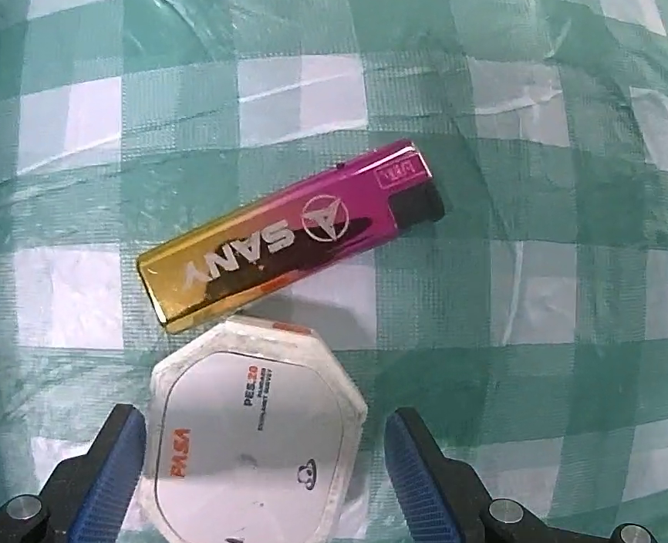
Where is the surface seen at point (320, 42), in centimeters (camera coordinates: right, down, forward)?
(-0.2, -6.7, 12.8)

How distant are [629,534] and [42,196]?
0.554ft

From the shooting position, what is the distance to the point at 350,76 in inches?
5.08

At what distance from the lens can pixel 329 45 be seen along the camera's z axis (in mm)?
129

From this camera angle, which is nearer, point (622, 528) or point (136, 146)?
point (622, 528)

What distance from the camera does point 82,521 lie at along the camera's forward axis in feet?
0.214

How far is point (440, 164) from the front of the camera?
0.131m

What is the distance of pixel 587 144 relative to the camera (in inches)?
5.35

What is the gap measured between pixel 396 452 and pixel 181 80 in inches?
4.56

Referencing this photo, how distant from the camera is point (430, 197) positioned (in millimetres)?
120

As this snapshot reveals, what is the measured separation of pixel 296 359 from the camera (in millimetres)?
108

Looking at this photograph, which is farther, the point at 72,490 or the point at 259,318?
the point at 259,318

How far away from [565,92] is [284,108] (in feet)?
0.299

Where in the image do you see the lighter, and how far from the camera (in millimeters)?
(291,237), 116 millimeters

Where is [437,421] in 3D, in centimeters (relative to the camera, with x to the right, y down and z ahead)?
(3.1, 4.3, 13.2)

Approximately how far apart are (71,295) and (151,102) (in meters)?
0.061

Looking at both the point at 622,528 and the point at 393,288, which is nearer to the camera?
the point at 622,528

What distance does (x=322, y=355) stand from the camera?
0.109 m
